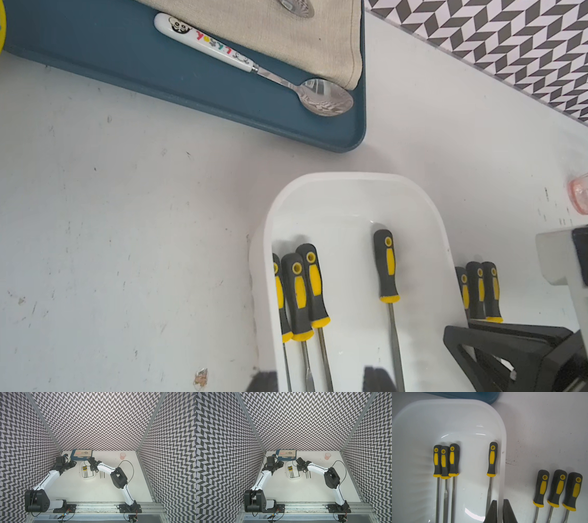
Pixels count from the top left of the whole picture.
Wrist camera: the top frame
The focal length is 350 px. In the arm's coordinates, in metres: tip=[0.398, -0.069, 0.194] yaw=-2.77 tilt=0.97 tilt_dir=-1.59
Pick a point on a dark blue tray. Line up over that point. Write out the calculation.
Dark blue tray: at (54, 22)
Going straight down, the gripper lands at: (166, 347)
Gap right in the picture ≈ -0.114 m
Gap up in the picture ≈ 0.215 m
Picture right, in the arm's axes = (cos(yaw), sin(yaw)) = (cos(-2.77), sin(-2.77)) = (-0.932, -0.363)
Picture up, in the arm's axes = (-sin(yaw), cos(yaw)) = (0.363, -0.932)
Move = gap right × picture right + gap up × picture up = -0.114 × (-0.932, -0.363) + 0.215 × (0.363, -0.932) = (0.184, -0.159) m
Goal = tip + move = (0.398, -0.069) + (0.184, -0.159) = (0.582, -0.228) m
Length of the move = √(0.184² + (-0.159)²) = 0.243 m
Lined up to begin with (within 0.02 m)? 0.243 ≥ 0.02, so no
